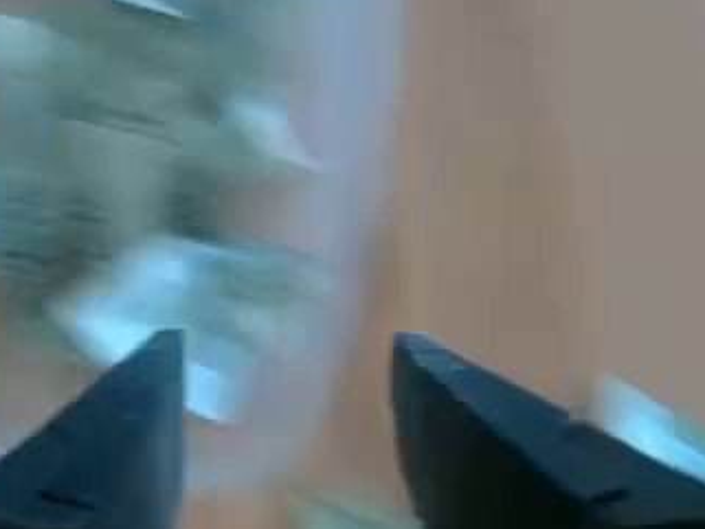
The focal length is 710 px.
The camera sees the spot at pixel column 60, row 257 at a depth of 16 cm.
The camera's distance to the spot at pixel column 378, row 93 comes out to 18 cm.
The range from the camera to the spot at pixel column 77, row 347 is 17 cm.
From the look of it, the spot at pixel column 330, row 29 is 18 cm from the camera.
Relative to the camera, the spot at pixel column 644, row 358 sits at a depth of 19 cm.
